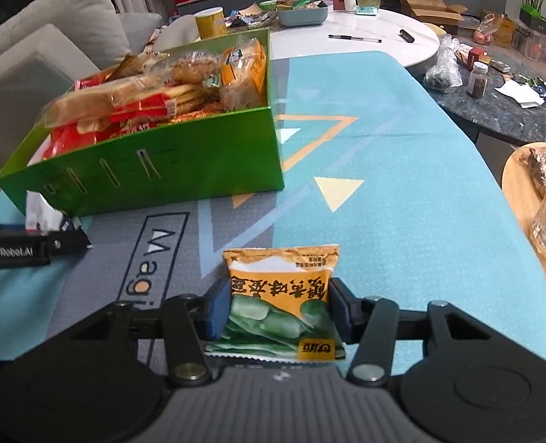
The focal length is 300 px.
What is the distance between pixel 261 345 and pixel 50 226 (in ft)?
0.64

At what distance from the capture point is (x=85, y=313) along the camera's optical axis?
17.9cm

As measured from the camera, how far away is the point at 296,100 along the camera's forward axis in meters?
0.31

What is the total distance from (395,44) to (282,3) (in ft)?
1.37

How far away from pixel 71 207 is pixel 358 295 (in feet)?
0.81

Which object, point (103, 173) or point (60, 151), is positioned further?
point (60, 151)

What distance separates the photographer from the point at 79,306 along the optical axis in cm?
18.3

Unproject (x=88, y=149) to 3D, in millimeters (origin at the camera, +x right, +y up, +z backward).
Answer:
(-134, 50, -186)

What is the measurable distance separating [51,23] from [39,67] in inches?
4.38

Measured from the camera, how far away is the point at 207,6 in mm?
1778

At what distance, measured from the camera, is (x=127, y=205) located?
23.3 cm

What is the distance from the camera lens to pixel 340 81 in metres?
0.32

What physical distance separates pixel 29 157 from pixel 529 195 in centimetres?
61.3

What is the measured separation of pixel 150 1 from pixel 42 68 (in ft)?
6.73

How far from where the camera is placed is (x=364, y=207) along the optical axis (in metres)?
0.20

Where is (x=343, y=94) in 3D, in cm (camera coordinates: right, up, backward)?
(7.6, 13.6, -30.2)

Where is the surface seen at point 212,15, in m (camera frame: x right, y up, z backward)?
(-0.171, 0.566, -0.687)

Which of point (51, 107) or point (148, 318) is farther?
point (51, 107)

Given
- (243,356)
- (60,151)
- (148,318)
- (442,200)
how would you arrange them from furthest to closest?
(60,151)
(442,200)
(243,356)
(148,318)

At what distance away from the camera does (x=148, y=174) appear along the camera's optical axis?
20.8 centimetres

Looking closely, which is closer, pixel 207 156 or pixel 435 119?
pixel 207 156

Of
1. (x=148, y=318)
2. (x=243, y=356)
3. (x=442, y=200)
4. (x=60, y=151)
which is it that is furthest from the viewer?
(x=60, y=151)

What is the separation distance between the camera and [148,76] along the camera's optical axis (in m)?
0.25
